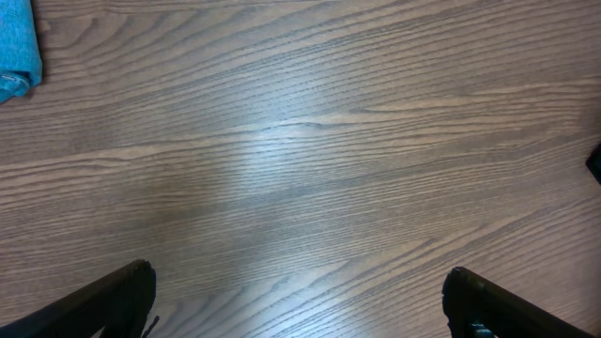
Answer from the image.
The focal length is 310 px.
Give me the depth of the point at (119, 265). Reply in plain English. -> The camera is 290 millimetres from the point at (119, 265).
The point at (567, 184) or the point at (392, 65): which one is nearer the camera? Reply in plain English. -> It's the point at (392, 65).
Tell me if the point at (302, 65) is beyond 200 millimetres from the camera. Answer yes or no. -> Yes.
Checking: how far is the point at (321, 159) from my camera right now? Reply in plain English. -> 331 millimetres.
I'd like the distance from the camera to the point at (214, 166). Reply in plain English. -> 307 millimetres from the camera.
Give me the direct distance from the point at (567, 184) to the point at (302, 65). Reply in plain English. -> I get 390 millimetres.
